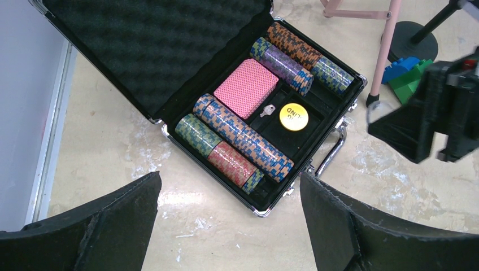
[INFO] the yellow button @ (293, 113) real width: 0.049 meters
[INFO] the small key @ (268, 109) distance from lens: 0.420 meters
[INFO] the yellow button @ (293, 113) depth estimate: 0.417 meters
